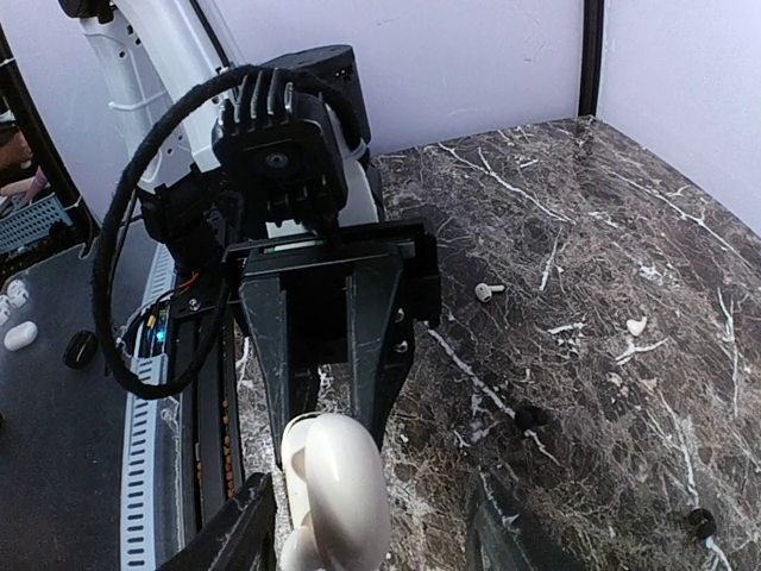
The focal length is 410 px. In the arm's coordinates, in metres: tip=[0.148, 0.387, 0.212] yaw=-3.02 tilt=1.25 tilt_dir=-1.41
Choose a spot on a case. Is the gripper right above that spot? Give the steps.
Case: at (339, 482)
Going straight down, the gripper lands at: (374, 501)
Gap right in the picture ≈ -0.008 m
Gap up in the picture ≈ 0.005 m
Picture right, in the arm's axes = (cos(yaw), sin(yaw)) = (cos(-3.02), sin(-3.02)) = (-0.993, -0.121)
Picture up, in the arm's axes = (-sin(yaw), cos(yaw)) = (0.121, -0.993)
Move = gap right · picture right + gap up · picture up = -0.008 · (-0.993, -0.121) + 0.005 · (0.121, -0.993) = (0.009, -0.004) m
Goal = tip + move = (0.148, 0.387) + (0.009, -0.004) = (0.157, 0.383) m
Length of the move = √(0.009² + (-0.004)²) = 0.010 m
Lined up (within 0.02 m)? 0.010 < 0.02, so yes
